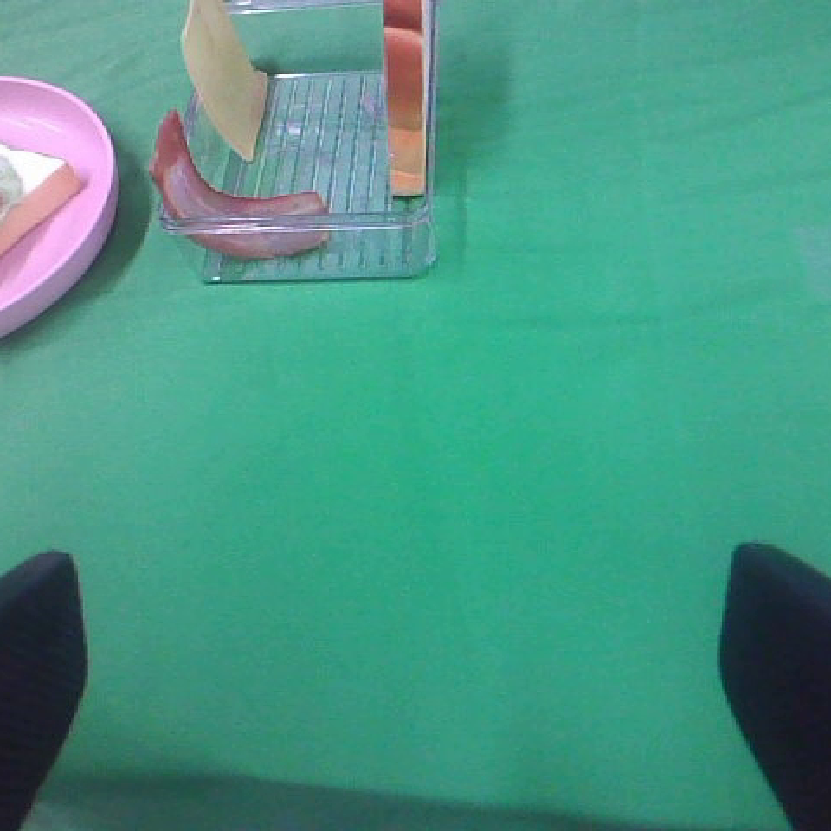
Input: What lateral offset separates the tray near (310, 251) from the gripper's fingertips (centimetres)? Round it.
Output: 4 cm to the left or so.
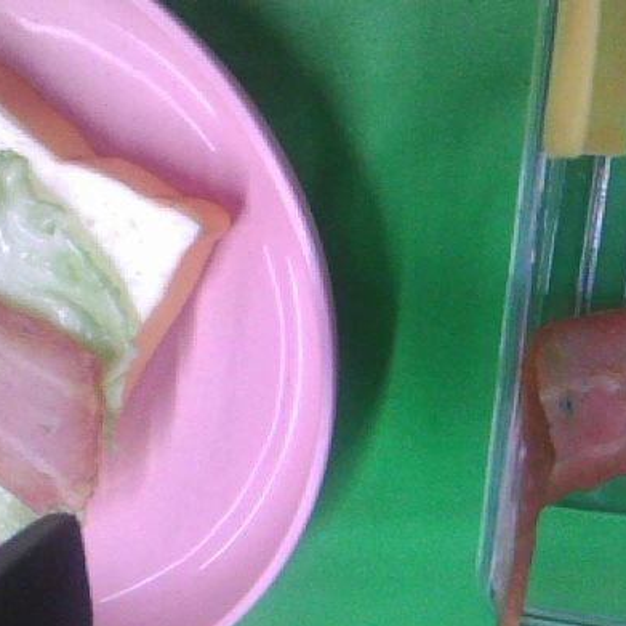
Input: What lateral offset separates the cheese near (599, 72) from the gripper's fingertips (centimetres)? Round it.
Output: 3 cm to the right or so.
